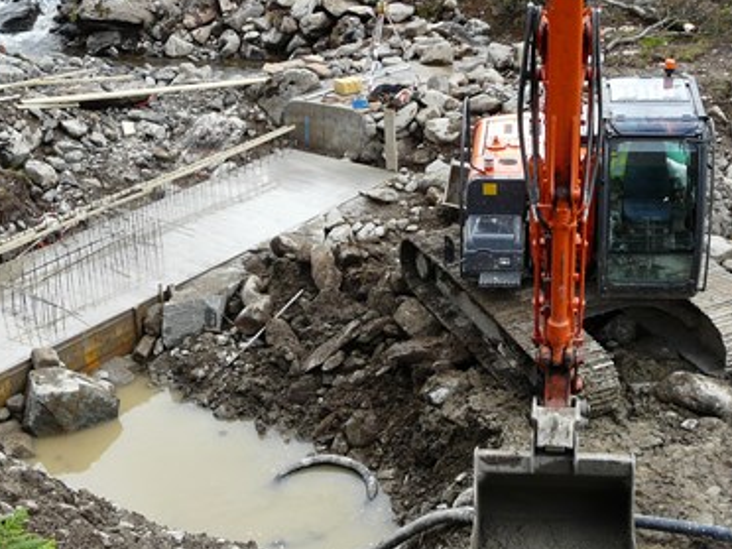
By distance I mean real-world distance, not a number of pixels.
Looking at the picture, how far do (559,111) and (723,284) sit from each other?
4112mm

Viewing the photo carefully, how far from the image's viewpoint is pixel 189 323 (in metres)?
12.8

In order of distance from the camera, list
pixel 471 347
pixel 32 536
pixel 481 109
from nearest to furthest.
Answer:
1. pixel 32 536
2. pixel 471 347
3. pixel 481 109

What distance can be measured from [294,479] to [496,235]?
302 centimetres

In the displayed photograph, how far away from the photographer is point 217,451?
11.5 meters

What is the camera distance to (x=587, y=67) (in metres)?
8.50

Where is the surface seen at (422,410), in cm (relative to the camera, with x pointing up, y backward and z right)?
(-130, -1095, 54)

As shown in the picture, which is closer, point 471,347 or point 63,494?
point 63,494

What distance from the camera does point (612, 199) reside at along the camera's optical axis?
9.99m

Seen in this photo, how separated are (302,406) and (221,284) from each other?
7.42 ft

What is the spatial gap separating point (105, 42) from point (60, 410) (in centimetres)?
1340

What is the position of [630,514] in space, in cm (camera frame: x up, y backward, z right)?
(-169, -804, 186)

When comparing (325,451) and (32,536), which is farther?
(325,451)

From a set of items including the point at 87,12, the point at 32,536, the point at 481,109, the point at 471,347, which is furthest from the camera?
the point at 87,12

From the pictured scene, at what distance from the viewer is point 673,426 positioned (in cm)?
985

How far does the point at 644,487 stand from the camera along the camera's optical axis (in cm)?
893

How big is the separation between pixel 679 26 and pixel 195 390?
11129mm

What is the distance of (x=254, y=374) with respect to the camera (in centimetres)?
1222

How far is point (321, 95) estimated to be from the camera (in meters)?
17.5

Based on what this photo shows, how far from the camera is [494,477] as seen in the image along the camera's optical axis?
825cm

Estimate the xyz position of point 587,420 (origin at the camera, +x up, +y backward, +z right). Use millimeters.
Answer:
(-1249, -9833, 1899)

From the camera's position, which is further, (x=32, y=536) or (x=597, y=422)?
(x=597, y=422)

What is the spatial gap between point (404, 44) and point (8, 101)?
6875 mm
